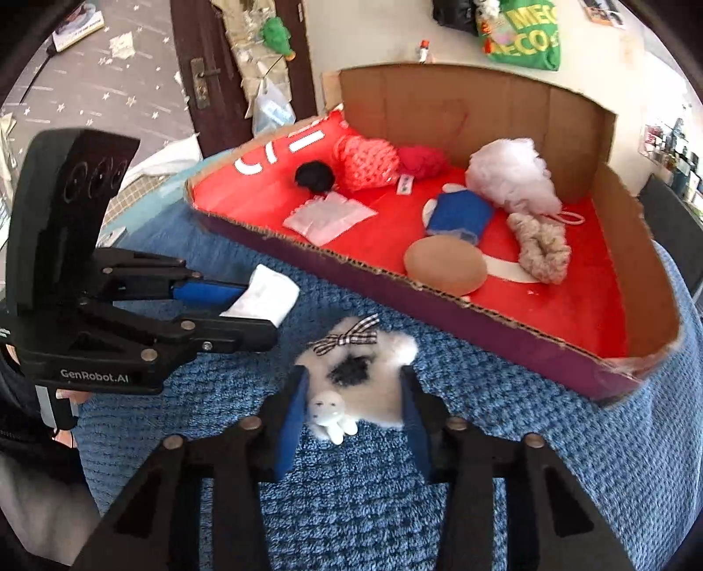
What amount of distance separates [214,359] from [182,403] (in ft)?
0.113

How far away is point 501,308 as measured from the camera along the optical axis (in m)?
0.145

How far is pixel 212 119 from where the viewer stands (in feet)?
2.826

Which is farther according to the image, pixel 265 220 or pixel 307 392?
pixel 265 220

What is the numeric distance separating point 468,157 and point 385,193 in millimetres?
141

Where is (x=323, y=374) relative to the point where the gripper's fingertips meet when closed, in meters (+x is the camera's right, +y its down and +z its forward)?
(-0.014, -0.004, -0.008)

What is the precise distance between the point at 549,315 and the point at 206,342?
19.3cm

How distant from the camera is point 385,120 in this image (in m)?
0.303

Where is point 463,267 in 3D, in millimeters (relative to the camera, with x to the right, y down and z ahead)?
(70, -24, 157)

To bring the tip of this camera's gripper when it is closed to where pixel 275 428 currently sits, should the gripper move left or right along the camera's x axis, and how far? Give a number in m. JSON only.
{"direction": "left", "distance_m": 0.025}

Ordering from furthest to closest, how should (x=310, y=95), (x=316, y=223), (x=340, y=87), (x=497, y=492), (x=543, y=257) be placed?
(x=310, y=95), (x=340, y=87), (x=316, y=223), (x=543, y=257), (x=497, y=492)

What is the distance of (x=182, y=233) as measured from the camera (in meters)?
0.254

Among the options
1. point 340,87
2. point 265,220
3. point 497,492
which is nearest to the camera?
point 497,492

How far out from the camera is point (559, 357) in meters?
0.087

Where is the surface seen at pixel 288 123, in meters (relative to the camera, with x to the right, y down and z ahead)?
(-0.293, -0.845, 1.019)

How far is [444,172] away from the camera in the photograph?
0.909 ft

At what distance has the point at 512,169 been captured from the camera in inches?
6.91

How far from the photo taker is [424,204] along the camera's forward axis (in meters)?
0.226

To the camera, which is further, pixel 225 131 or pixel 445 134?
pixel 225 131

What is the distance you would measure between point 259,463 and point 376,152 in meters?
0.248

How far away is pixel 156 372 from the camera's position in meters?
0.081

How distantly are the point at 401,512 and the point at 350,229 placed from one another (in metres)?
0.189

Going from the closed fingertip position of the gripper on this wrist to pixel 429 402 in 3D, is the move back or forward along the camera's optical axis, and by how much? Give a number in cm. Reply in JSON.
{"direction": "back", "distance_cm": 4.0}

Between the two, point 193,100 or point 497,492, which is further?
point 193,100

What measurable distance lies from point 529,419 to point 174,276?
21.2cm

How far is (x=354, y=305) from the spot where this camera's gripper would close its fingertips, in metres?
0.047

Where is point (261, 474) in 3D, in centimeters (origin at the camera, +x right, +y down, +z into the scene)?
(-2.6, 4.8, 6.3)
